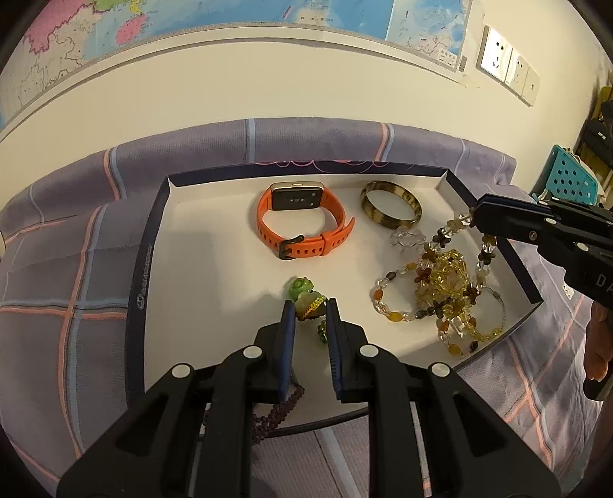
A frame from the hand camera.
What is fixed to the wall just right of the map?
White electrical sockets
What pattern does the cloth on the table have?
Stripes crossing in a plaid pattern
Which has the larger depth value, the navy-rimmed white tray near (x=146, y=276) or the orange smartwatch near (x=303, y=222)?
The orange smartwatch
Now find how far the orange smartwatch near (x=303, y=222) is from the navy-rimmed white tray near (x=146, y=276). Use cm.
12.2 centimetres
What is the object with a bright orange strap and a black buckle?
It is a smartwatch or fitness band.
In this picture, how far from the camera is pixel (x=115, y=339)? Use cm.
10.5 centimetres
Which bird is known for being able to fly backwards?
The hummingbird is known for flying backwards.
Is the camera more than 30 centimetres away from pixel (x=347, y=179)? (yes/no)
No
